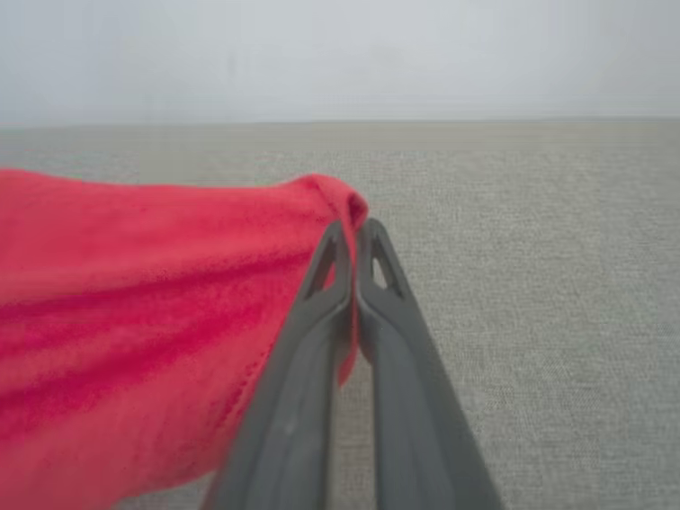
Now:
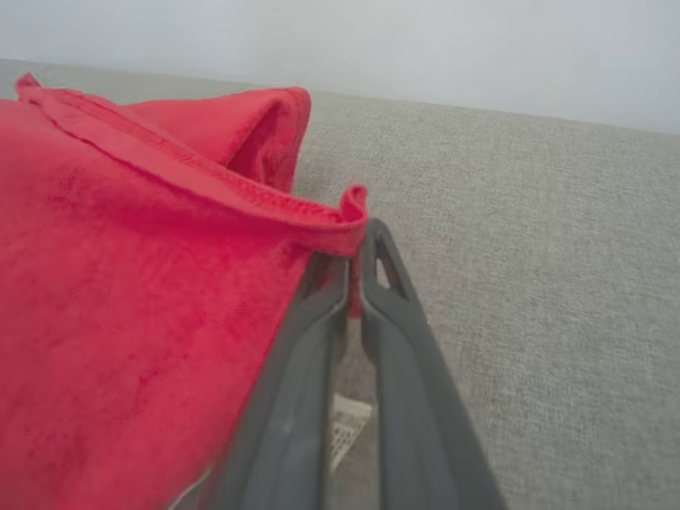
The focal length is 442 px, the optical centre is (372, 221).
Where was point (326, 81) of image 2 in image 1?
[172, 114]
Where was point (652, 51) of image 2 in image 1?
[447, 55]
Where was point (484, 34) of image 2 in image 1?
[307, 55]
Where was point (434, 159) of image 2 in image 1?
[253, 174]
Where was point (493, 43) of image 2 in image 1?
[317, 62]
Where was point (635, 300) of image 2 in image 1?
[402, 260]
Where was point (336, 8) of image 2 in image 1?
[166, 45]
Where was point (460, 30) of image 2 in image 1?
[285, 53]
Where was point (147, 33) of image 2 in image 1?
out of view
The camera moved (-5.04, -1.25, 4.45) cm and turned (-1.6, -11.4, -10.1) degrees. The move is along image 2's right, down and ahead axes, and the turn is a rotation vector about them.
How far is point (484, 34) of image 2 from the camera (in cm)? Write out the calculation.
Match in image 1: (307, 55)
Lens distortion: small
Without the rotation = (307, 55) rotated by (1.6, 11.4, 10.1) degrees = (426, 40)
Parallax in x = 426 - 484 = -58 px
Pixels from centre = 426 - 372 = 54 px
Depth = (focal length * move right - pixels from centre * move ahead) / parallax = (442 * (-5.04) - 54 * 4.45) / (-58) = (-2227.68 - 240.3) / (-58) = -2467.98 / (-58) = 42.6 cm
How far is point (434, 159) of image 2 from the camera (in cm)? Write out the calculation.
Match in image 1: (253, 174)
Lens distortion: small
Without the rotation = (253, 174) rotated by (1.6, 11.4, 10.1) degrees = (354, 151)
Parallax in x = 354 - 434 = -80 px
Pixels from centre = 354 - 372 = -18 px
Depth = (focal length * move right - pixels from centre * move ahead) / parallax = (442 * (-5.04) - (-18) * 4.45) / (-80) = (-2227.68 - (-80.1)) / (-80) = -2147.58 / (-80) = 26.8 cm
